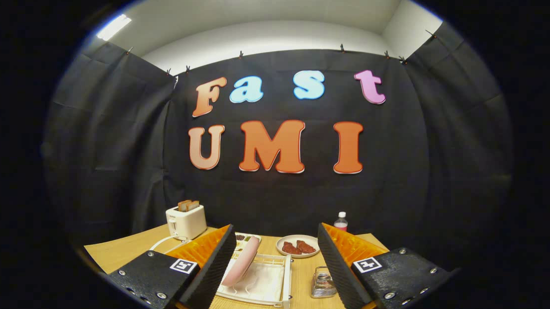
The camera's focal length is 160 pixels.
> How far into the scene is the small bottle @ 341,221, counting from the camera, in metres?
0.553 m.
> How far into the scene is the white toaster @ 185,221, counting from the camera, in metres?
0.538 m.
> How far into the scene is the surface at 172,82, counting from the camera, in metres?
1.066 m.
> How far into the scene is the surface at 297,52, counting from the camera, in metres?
0.914 m.
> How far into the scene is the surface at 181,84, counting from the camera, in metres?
1.073 m.
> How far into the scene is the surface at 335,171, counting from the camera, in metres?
0.740 m.
